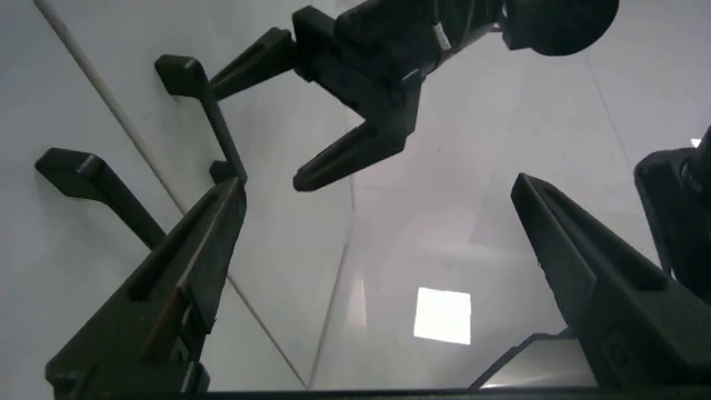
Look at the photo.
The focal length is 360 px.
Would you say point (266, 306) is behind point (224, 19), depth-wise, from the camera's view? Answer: Yes
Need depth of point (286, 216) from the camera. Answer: About 45.7 centimetres
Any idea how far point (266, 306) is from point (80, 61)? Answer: About 32.0 centimetres
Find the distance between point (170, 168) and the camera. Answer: About 23.6 centimetres
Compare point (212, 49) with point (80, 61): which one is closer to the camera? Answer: Point (80, 61)
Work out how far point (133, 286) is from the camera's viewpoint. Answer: About 8.1 centimetres
